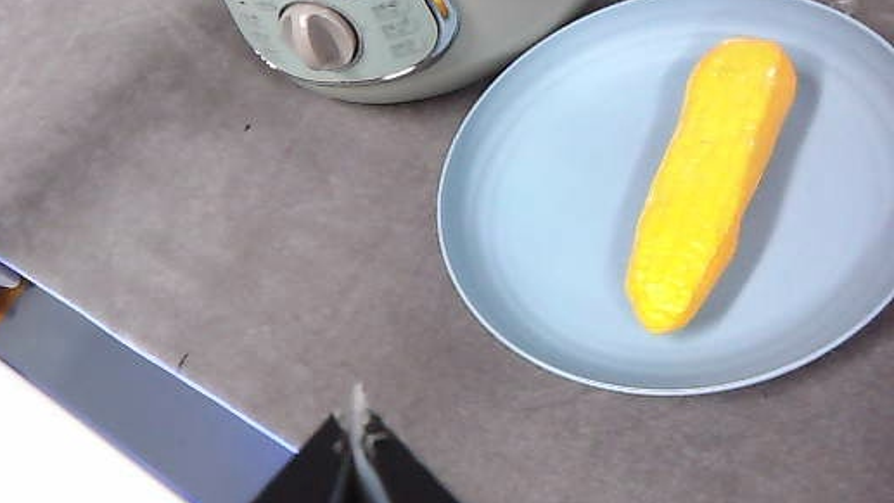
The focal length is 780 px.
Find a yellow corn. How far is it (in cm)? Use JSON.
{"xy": [739, 101], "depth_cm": 31.4}
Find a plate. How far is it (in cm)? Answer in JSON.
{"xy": [557, 149], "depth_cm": 38.1}
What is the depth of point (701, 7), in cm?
36.5
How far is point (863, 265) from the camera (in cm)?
29.9
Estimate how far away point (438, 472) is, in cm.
34.0
